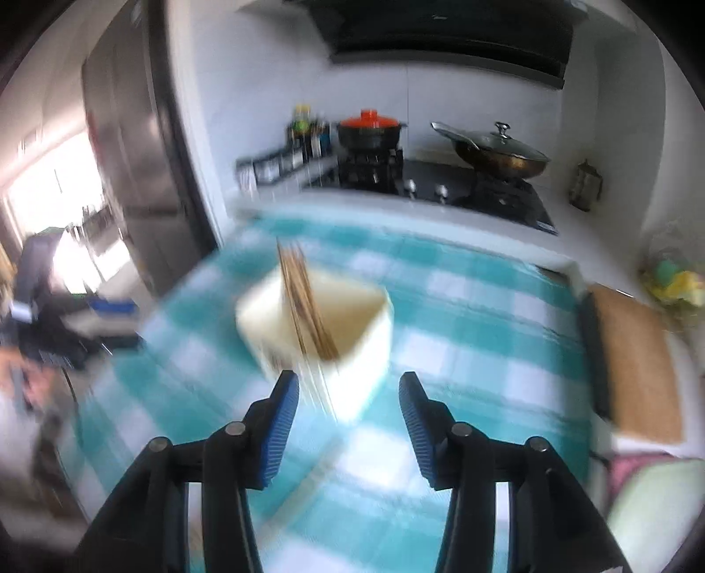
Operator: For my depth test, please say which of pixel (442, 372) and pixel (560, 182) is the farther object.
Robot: pixel (560, 182)
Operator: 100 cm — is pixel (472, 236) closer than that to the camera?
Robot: Yes.
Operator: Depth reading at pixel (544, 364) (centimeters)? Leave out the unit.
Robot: 35.2
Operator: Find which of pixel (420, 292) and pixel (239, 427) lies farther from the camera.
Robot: pixel (420, 292)
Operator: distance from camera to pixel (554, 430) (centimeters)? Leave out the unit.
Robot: 27.2
